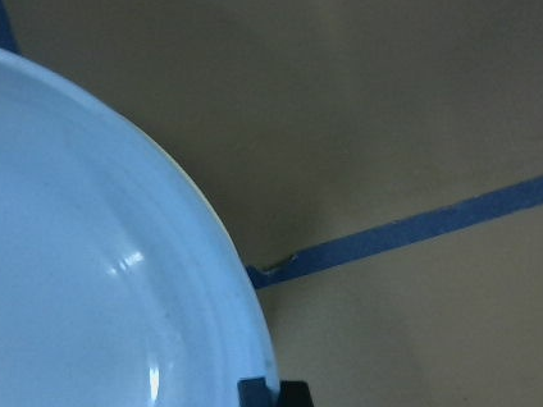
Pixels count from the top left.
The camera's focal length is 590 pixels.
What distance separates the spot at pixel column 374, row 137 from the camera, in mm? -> About 204 mm
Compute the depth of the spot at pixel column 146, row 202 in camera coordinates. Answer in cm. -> About 16.2 cm
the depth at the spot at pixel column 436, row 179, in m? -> About 0.208 m
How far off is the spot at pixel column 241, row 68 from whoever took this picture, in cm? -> About 19.8 cm
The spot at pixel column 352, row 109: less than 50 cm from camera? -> Yes
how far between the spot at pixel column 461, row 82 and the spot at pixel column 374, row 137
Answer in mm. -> About 33 mm
